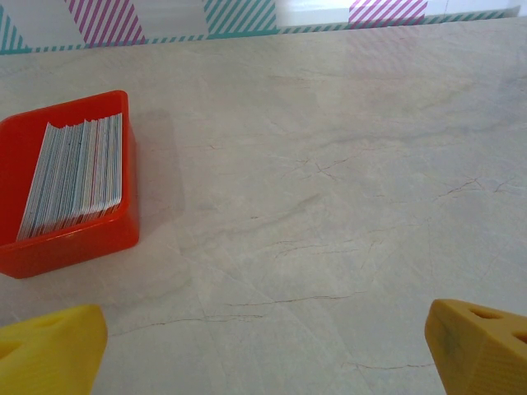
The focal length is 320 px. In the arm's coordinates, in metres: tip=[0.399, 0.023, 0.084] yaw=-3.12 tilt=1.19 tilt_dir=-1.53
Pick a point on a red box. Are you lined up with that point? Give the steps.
Red box: pixel (110, 234)
Going straight down, the gripper lands at: (273, 383)
Error right in the image ≈ -0.089 m
Error up in the image ≈ 0.071 m
Image right, in the arm's axes = (cos(yaw), sin(yaw)) = (cos(-3.12), sin(-3.12)) = (-1.000, -0.022)
Image up, in the arm's axes = (-sin(yaw), cos(yaw)) = (0.022, -1.000)
Move = error right × image right + error up × image up = -0.089 × (-1.000, -0.022) + 0.071 × (0.022, -1.000) = (0.091, -0.069) m
Goal = tip + move = (0.399, 0.023) + (0.091, -0.069) = (0.490, -0.046) m
Distance to move = √(0.091² + (-0.069)²) = 0.114 m
Lined up (within 0.02 m)? 0.114 ≥ 0.02, so no
